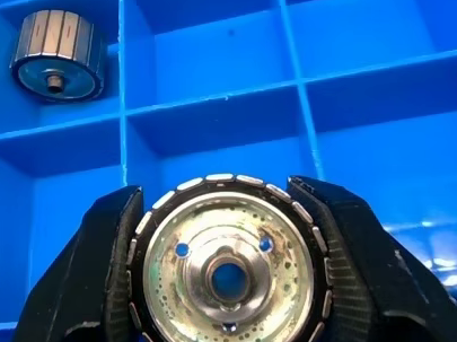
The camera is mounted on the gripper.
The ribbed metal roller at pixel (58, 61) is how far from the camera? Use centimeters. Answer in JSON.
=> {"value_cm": 14.6}
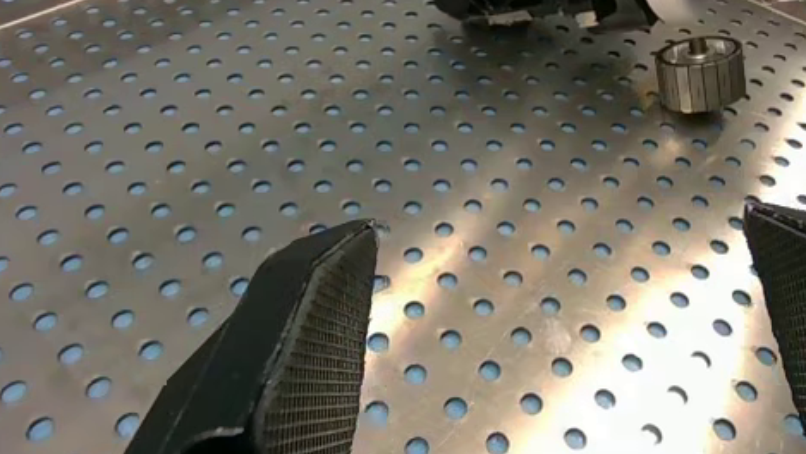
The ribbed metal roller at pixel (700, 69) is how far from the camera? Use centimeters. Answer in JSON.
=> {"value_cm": 26.6}
